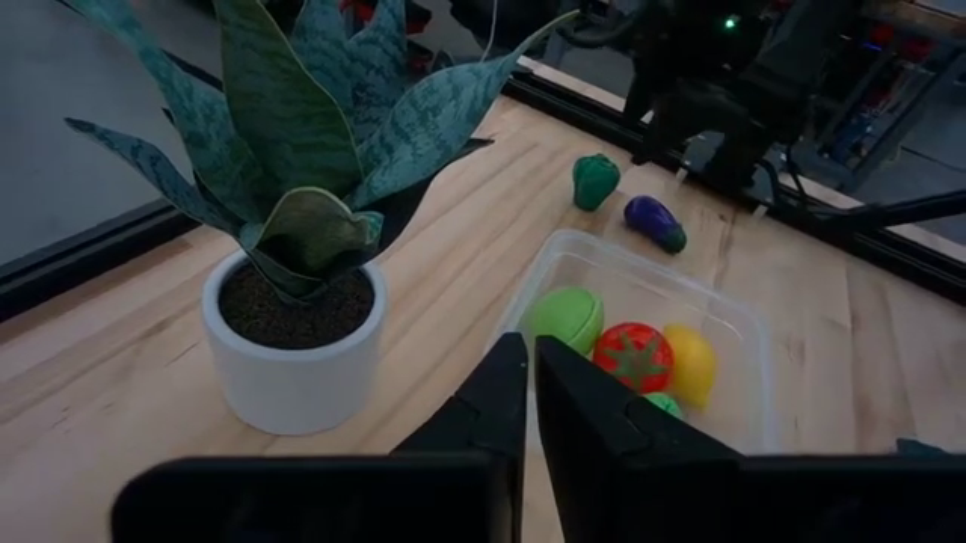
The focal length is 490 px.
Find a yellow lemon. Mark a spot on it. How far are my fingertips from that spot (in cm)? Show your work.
Where the fingertips would meet: at (531, 362), depth ~ 11.0 cm
Yellow lemon: at (696, 361), depth ~ 34.8 cm
Forward = object depth - fingertip depth = 34.8 - 11.0 = 23.8 cm
Right of the fingertips ~ 14.0 cm
Down from the fingertips ~ 4.1 cm
Total distance = sqrt(forward**2 + right**2 + down**2) = sqrt(23.8**2 + 14.0**2 + 4.1**2) = 27.9 cm
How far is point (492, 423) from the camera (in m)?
0.07
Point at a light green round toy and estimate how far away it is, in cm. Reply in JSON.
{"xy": [565, 315], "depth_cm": 35.2}
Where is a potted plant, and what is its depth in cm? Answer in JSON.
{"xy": [320, 145], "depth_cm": 18.9}
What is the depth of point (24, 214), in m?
1.43
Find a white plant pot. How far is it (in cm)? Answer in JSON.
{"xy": [296, 391], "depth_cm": 26.1}
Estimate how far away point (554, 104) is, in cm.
72.6
